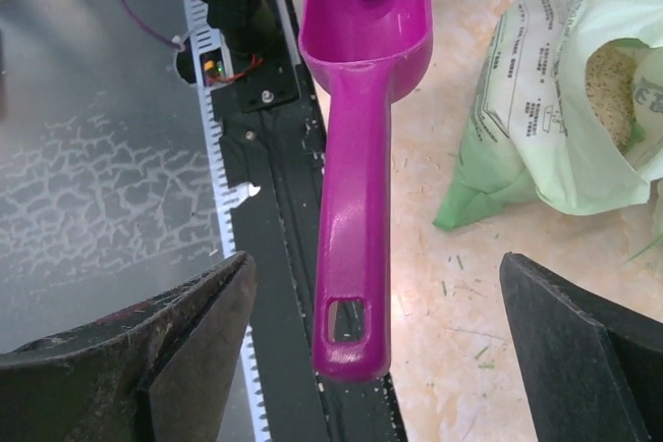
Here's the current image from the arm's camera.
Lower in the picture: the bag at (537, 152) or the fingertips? In the picture, the fingertips appear lower than the bag at (537, 152).
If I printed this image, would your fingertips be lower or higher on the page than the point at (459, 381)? The fingertips are higher in the image.
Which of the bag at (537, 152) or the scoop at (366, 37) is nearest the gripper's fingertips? Should be the scoop.
